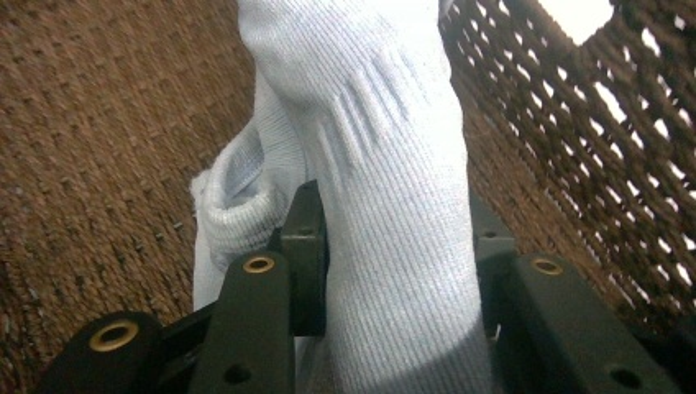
Question: Quick one: depth of the basket floor @ (99, 164)?
Answer: 18.4 cm.

Question: Quick one: depth of the sock @ (386, 155)?
Answer: 7.6 cm.

Question: Quick one: depth of the point at (672, 166)?
Answer: 12.7 cm.

Question: Quick one: depth of the point at (248, 58)?
Answer: 20.3 cm.

Question: Quick one: depth of the point at (274, 59)?
Answer: 9.0 cm.

Question: Quick one: depth of the point at (450, 96)?
Answer: 8.4 cm.

Question: I need to know if the point at (27, 114) is closer than 10 cm to the camera.
Answer: No.

